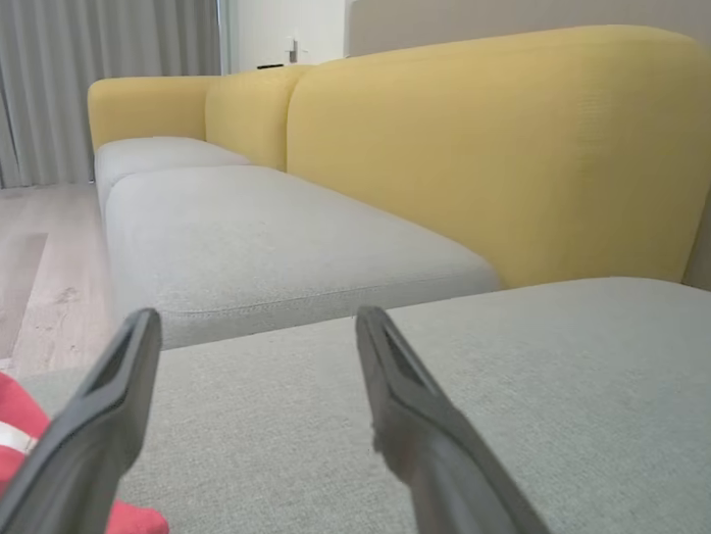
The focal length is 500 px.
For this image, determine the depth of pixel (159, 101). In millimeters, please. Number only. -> 2526
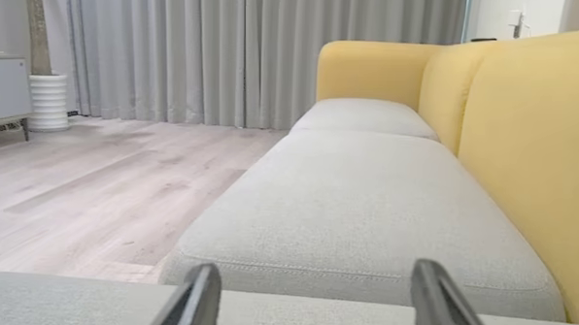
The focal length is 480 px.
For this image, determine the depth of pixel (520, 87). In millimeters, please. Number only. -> 1040
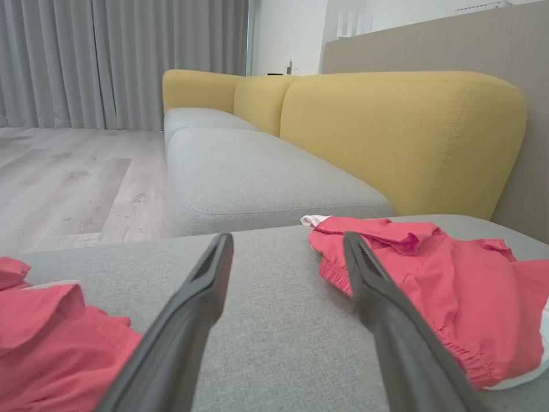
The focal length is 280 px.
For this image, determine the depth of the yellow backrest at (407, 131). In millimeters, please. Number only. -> 762
